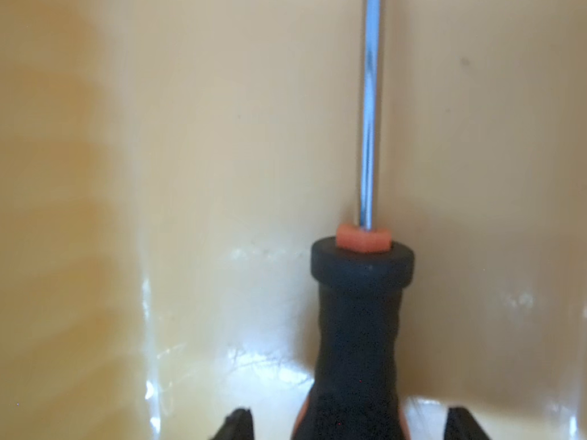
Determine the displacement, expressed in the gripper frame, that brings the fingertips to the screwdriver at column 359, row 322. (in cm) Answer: right by 0.3 cm, then up by 2.1 cm, then forward by 1.0 cm
